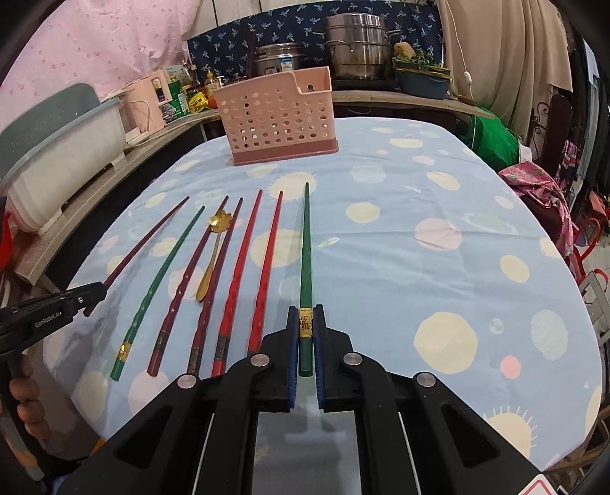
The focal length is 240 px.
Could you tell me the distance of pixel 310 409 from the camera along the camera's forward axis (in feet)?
0.386

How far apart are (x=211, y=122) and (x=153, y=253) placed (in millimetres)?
801

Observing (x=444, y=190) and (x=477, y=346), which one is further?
(x=444, y=190)

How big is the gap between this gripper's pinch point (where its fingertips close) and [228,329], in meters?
0.068

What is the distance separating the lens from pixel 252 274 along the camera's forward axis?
200mm

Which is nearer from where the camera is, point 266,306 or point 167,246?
point 266,306

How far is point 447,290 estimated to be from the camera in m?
0.157

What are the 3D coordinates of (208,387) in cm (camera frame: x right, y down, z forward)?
(-3.1, 4.2, 6.2)

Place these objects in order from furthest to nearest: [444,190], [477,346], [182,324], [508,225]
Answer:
1. [444,190]
2. [508,225]
3. [182,324]
4. [477,346]

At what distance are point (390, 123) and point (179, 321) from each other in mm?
565

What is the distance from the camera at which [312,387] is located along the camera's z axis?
12.7cm

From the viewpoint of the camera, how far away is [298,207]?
25.8 centimetres

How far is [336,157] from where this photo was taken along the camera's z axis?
33.8 cm

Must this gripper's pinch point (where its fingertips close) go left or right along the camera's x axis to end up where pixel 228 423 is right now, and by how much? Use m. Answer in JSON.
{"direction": "left", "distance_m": 0.021}

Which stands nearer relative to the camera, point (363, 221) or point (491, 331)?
point (491, 331)

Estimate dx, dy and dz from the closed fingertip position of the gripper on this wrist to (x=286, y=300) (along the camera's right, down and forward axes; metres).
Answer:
(-0.017, -0.003, 0.047)

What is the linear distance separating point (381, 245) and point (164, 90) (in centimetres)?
95.4

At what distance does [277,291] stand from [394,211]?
0.466 ft

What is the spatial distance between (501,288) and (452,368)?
0.086 meters

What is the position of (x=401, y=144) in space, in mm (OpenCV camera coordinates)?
(166, -195, 358)

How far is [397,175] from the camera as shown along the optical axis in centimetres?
28.0

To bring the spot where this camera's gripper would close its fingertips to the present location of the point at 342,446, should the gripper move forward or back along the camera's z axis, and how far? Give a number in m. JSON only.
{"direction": "back", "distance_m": 0.031}

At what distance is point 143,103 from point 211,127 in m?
0.322

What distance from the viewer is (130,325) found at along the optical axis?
174mm

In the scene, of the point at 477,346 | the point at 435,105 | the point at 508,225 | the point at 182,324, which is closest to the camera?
the point at 477,346

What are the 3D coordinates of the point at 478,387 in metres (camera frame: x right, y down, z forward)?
(0.109, 0.083, 0.103)

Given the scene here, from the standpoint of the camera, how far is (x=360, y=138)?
0.400 metres
